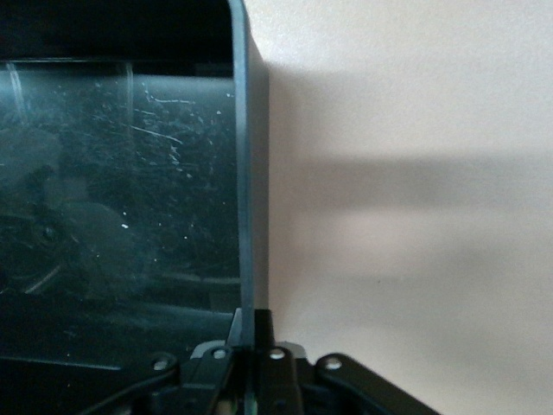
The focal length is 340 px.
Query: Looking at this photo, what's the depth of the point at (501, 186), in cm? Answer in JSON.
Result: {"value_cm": 18.6}
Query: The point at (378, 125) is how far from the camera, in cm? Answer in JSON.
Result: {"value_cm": 18.5}
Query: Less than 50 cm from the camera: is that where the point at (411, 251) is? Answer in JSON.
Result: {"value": true}
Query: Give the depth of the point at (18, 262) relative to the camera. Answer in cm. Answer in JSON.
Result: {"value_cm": 24.4}
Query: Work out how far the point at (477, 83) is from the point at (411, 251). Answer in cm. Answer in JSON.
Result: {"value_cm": 9.9}
